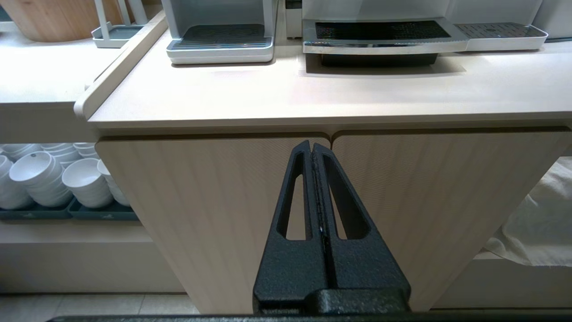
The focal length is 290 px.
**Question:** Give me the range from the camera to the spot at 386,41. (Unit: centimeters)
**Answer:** 51.4 centimeters

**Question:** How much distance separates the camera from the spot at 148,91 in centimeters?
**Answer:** 52.2 centimeters

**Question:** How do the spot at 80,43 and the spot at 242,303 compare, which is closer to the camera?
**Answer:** the spot at 80,43

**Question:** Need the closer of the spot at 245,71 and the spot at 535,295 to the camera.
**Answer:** the spot at 245,71

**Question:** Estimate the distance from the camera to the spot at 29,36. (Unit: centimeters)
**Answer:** 72.4 centimeters

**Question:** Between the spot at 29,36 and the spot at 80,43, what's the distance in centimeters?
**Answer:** 13.6 centimeters

